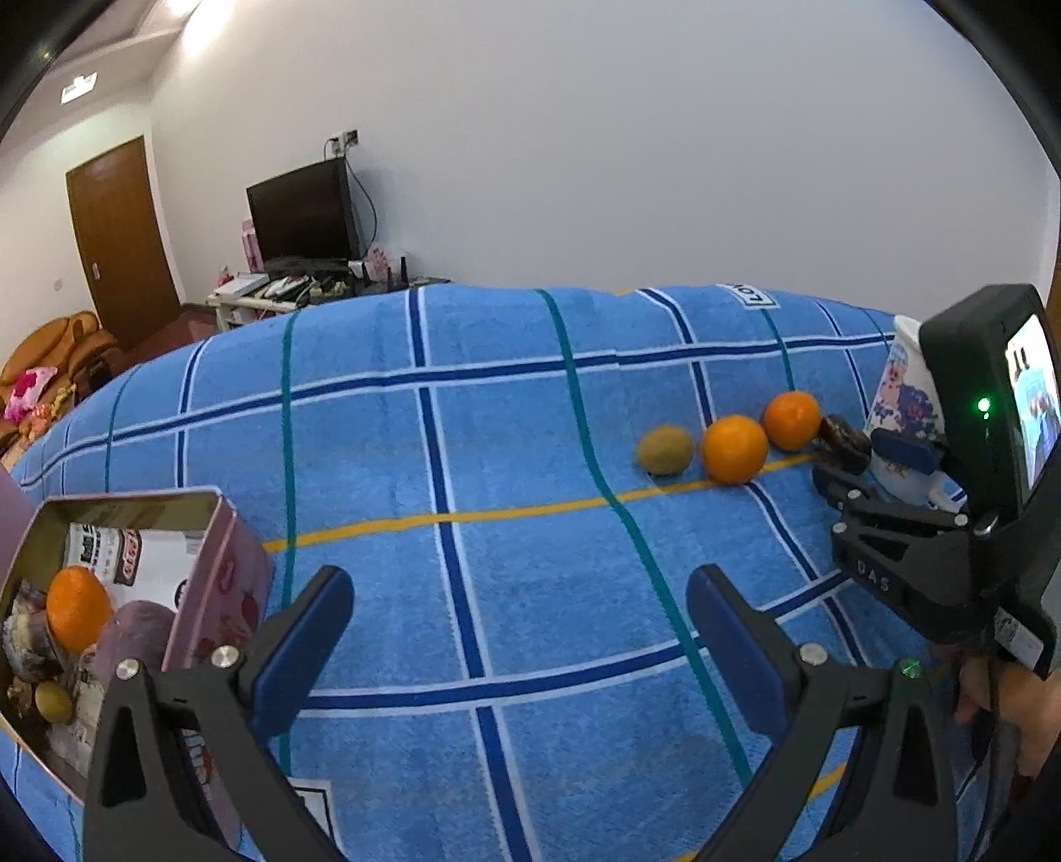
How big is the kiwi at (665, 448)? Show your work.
Physical size: about 2.6 cm
Endpoints: (663, 476), (667, 424)
Size in the image = sqrt((667 - 663)^2 + (476 - 424)^2) = 52 px
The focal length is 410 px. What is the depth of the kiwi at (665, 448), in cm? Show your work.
Distance = focal length * physical size / size in the image = 410 * 2.6 / 52 = 20.5 cm
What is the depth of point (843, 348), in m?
0.236
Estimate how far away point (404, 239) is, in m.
1.378
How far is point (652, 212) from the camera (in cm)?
93.8
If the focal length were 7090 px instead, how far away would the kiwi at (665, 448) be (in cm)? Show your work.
Distance = focal length * physical size / size in the image = 7090 * 2.6 / 52 = 354.5 cm
